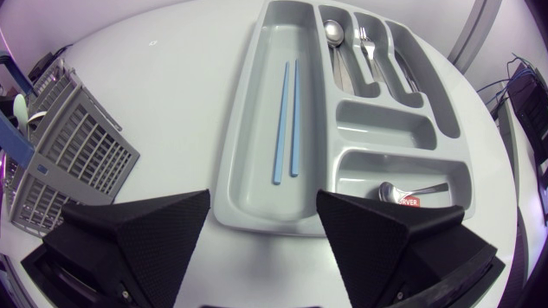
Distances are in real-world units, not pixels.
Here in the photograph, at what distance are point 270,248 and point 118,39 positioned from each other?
611mm

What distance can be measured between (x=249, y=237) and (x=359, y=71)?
24.0 centimetres

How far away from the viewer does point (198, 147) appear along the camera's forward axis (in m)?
0.20

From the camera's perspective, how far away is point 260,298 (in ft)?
0.44

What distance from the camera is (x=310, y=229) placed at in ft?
0.44

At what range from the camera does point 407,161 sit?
15.9 centimetres

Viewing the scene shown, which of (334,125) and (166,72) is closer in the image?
(334,125)

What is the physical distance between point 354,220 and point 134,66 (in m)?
0.40

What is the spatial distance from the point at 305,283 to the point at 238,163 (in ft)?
0.39

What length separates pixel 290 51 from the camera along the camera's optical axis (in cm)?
27.4

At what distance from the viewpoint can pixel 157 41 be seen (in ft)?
1.01

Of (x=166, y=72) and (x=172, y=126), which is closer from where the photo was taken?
(x=172, y=126)

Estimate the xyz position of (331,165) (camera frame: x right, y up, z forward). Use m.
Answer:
(0.044, -0.009, 0.149)

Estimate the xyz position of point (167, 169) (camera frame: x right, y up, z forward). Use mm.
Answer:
(-111, -17, 185)

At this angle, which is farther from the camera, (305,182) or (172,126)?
(172,126)

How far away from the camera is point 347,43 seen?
269mm

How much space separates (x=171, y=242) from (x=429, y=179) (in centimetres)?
25.0

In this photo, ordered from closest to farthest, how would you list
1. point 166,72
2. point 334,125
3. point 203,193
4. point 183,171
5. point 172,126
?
point 203,193, point 334,125, point 183,171, point 172,126, point 166,72

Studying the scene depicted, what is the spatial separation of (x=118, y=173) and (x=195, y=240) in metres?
0.15

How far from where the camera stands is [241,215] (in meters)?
0.14

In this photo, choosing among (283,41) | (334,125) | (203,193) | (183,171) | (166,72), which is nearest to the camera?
(203,193)

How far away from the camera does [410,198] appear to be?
0.17 metres

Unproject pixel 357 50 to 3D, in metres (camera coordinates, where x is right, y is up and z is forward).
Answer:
(0.128, 0.154, 0.250)
